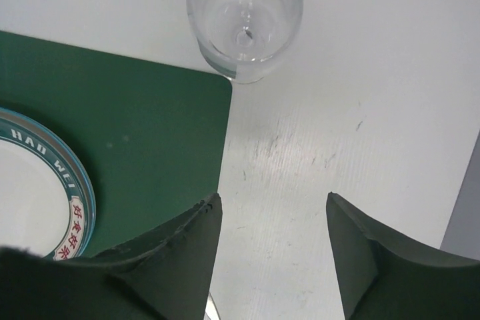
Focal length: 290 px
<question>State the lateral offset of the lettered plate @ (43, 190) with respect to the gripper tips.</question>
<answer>left 25.3 centimetres</answer>
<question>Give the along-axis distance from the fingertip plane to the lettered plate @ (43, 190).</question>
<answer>9.3 centimetres</answer>
